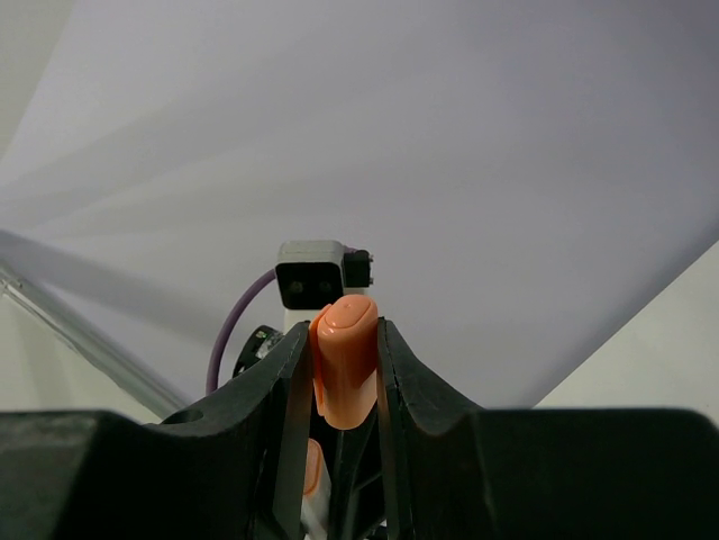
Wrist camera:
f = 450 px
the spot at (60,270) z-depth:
76.9 centimeters
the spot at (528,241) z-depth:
62.5 centimeters
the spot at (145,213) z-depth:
71.0 centimeters
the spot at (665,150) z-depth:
56.5 centimeters
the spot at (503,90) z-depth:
57.8 centimeters
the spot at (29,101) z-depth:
69.3 centimeters
